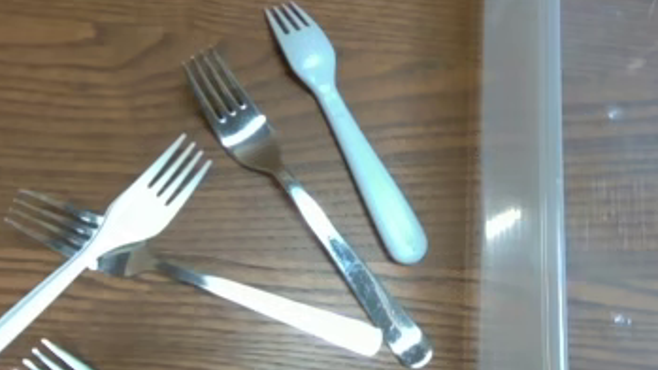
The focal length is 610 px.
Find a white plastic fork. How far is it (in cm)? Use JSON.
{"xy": [304, 42], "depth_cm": 32.7}
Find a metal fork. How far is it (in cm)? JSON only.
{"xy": [236, 121], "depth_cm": 31.5}
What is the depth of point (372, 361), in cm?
30.4
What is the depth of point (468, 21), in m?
0.358
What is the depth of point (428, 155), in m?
0.334
